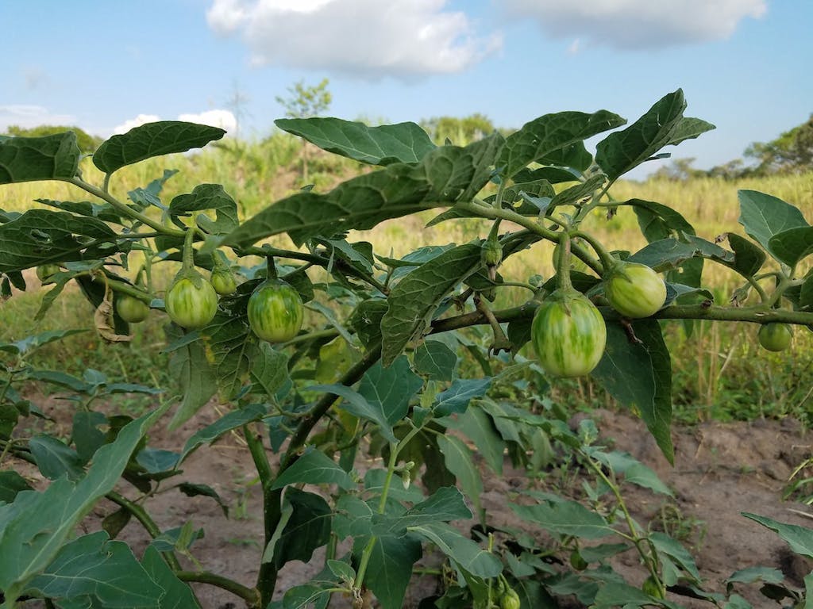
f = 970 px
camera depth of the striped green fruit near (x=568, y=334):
577 millimetres
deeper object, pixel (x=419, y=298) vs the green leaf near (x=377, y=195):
pixel (x=419, y=298)
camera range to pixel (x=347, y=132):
574 millimetres
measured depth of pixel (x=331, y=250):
698 millimetres
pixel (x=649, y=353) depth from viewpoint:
648 millimetres
